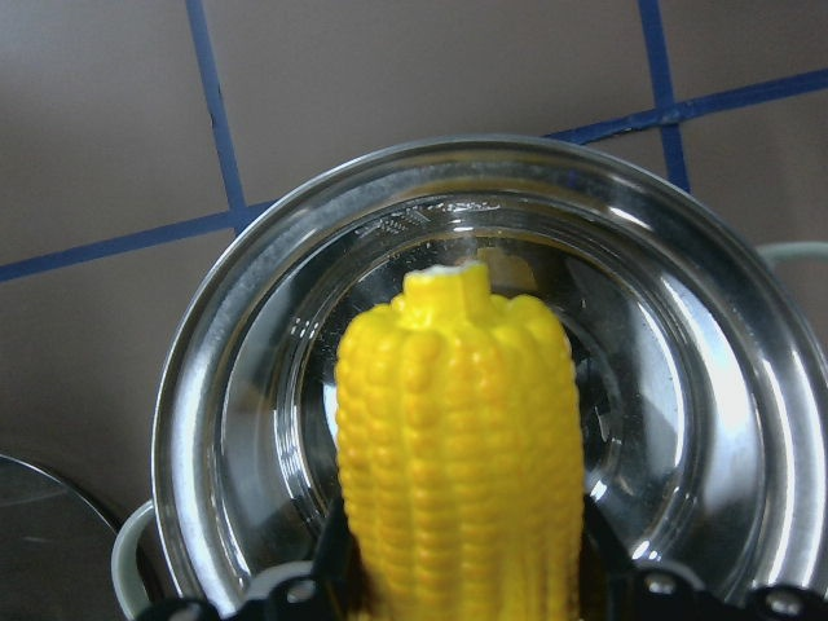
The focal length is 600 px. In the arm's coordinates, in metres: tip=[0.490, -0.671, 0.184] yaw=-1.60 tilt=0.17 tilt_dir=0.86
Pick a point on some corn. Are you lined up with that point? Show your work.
Corn: pixel (461, 458)
Spot straight below the gripper: (461, 528)
Offset right in the image ≈ 0.003 m
Offset up in the image ≈ 0.029 m
Image right, in the arm's axes = (cos(yaw), sin(yaw)) = (cos(-1.60), sin(-1.60)) = (-0.029, -1.000)
Image up, in the arm's axes = (-sin(yaw), cos(yaw)) = (1.000, -0.029)
Move = offset right × image right + offset up × image up = 0.003 × (-0.029, -1.000) + 0.029 × (1.000, -0.029) = (0.029, -0.004) m
Goal = tip + move = (0.490, -0.671) + (0.029, -0.004) = (0.519, -0.675) m
Distance to move = √(0.029² + (-0.004)²) = 0.029 m
Lined up (within 0.02 m)? 0.029 ≥ 0.02, so no
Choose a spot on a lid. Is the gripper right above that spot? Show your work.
Lid: pixel (700, 361)
Spot straight below the gripper: (461, 528)
Offset right in the image ≈ 0.086 m
Offset up in the image ≈ 0.038 m
Image right, in the arm's axes = (cos(yaw), sin(yaw)) = (cos(-1.60), sin(-1.60)) = (-0.029, -1.000)
Image up, in the arm's axes = (-sin(yaw), cos(yaw)) = (1.000, -0.029)
Move = offset right × image right + offset up × image up = 0.086 × (-0.029, -1.000) + 0.038 × (1.000, -0.029) = (0.036, -0.087) m
Goal = tip + move = (0.490, -0.671) + (0.036, -0.087) = (0.526, -0.758) m
Distance to move = √(0.036² + (-0.087)²) = 0.094 m
Lined up (within 0.02 m)? 0.094 ≥ 0.02, so no
